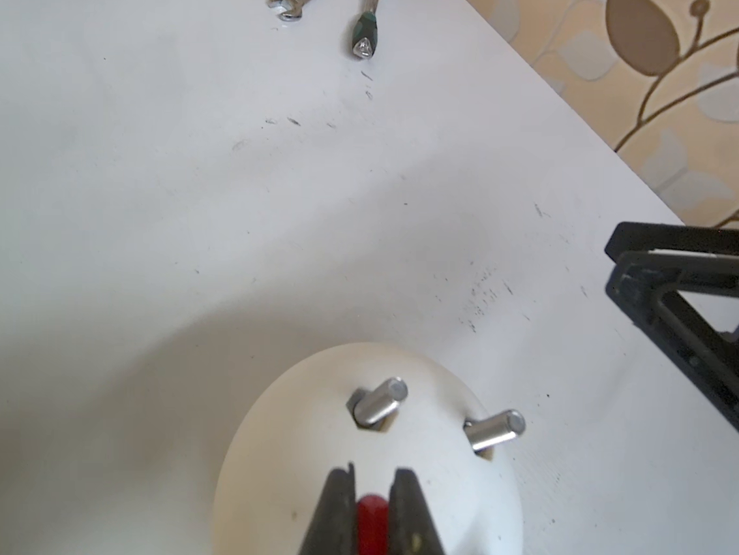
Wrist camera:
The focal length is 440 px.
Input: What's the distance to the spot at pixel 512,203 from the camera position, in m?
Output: 0.384 meters
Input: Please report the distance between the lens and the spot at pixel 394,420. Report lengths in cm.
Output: 15.0 centimeters
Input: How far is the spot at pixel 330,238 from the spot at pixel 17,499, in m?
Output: 0.200 meters
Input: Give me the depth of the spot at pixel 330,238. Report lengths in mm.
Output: 303 millimeters
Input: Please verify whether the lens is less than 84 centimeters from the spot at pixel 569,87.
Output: yep
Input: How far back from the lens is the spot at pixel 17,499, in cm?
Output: 19.4 centimeters
